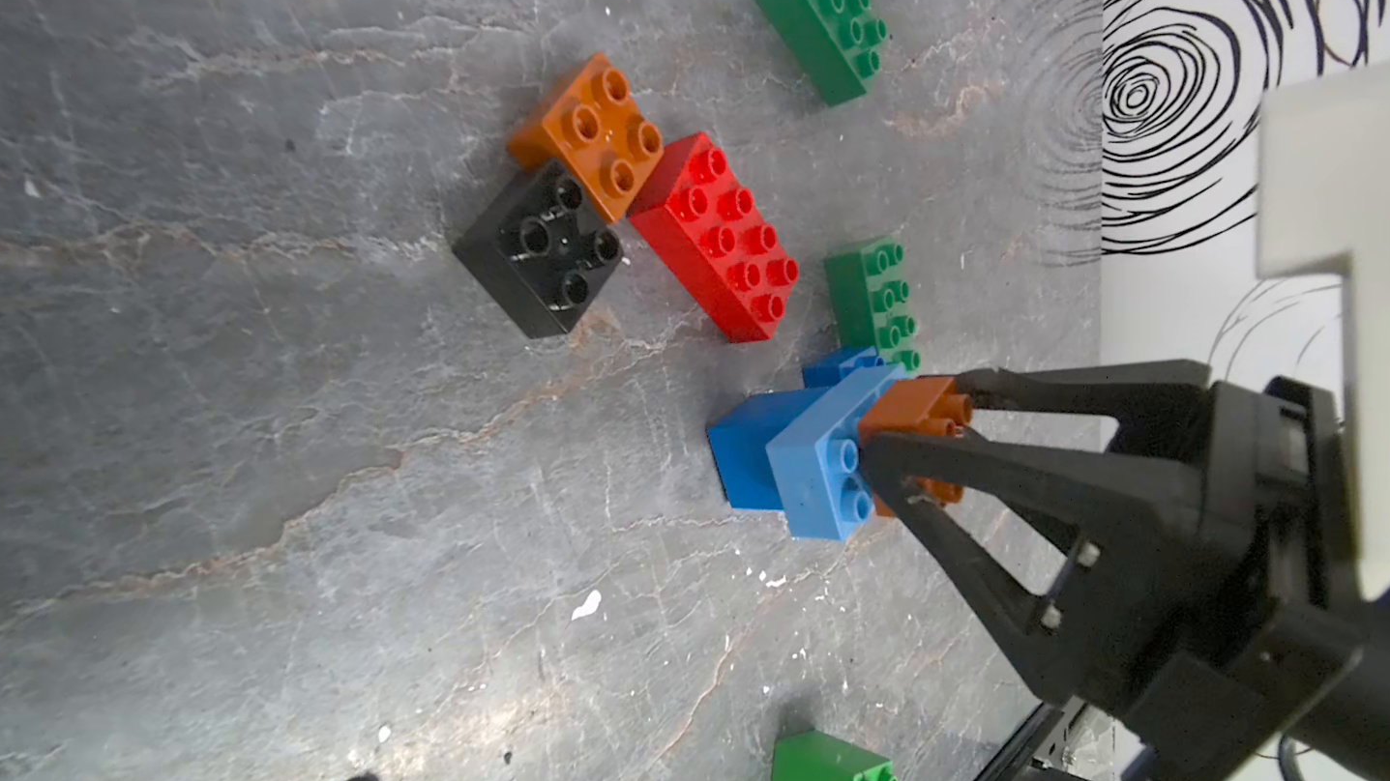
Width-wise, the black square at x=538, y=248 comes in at 36 mm.
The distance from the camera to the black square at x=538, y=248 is 165 mm.
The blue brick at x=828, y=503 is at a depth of 201 mm.
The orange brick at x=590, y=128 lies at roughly 176 mm from the camera.
